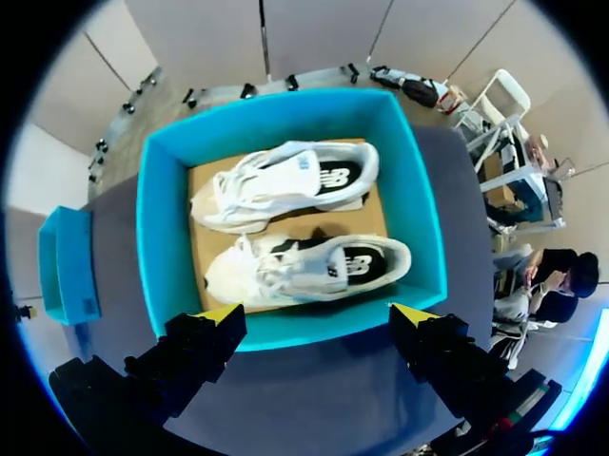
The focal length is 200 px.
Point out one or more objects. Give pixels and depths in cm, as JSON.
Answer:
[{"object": "shoes", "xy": [303, 267], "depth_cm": 23.6}]

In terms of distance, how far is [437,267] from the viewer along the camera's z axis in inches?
8.47

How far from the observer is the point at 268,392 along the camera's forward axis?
0.978ft

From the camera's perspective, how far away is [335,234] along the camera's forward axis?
1.104ft

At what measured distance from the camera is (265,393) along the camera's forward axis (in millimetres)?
297

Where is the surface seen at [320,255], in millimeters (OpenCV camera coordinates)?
(3, 25, 236)

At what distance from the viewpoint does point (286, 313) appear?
290 millimetres

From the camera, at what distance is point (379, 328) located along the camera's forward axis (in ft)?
1.085

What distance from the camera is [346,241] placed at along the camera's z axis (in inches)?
9.75

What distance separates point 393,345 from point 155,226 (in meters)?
0.454

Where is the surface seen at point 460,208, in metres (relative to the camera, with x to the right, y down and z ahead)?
(0.326, -0.058, 0.374)

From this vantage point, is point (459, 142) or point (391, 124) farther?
point (459, 142)

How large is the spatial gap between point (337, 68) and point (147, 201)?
177.8cm

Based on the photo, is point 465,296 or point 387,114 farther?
point 465,296

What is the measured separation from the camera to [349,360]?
1.049 feet

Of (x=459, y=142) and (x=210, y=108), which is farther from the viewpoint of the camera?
(x=210, y=108)

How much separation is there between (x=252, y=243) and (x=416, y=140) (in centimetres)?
40.4

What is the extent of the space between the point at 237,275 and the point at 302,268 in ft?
0.285
